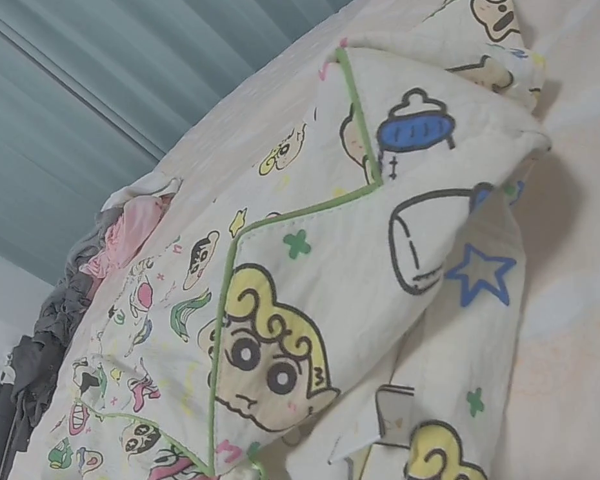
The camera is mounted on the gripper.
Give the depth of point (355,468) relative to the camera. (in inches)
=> The depth of point (355,468) is 2.9 in.
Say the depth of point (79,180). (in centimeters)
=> The camera sees point (79,180) at a depth of 173.9 cm.
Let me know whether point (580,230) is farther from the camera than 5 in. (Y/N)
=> N.
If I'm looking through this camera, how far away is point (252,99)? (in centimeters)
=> Point (252,99) has a depth from the camera of 74.5 cm.
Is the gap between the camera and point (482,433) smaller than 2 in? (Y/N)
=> N.
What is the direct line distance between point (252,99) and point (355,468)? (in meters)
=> In the real scene, point (252,99) and point (355,468) are separated by 0.776 m, point to point.
